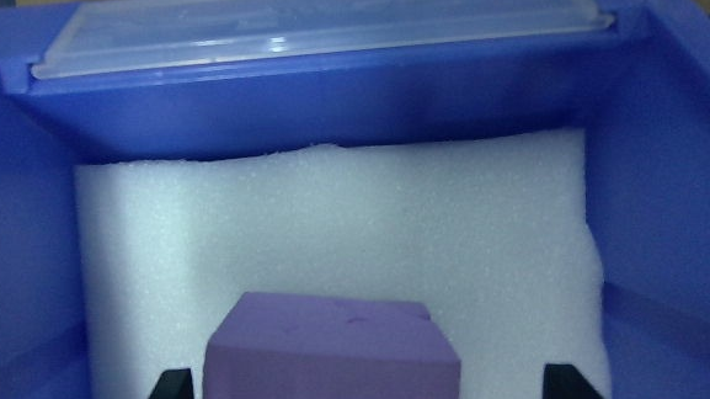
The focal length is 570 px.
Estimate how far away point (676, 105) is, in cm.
14.2
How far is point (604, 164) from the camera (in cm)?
17.9
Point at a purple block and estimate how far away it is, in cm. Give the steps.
Position in the image: (320, 383)
Edge pixels: (205, 379), (456, 394)
Size in pixels = √((456 - 205)² + (394 - 379)²) = 251 px
Physical size ≈ 5.7 cm
Depth = focal length · physical size / size in pixels = 570 · 5.7 / 251 = 12.9 cm
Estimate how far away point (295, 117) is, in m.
0.18
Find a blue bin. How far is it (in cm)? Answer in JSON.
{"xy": [613, 60], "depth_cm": 15.9}
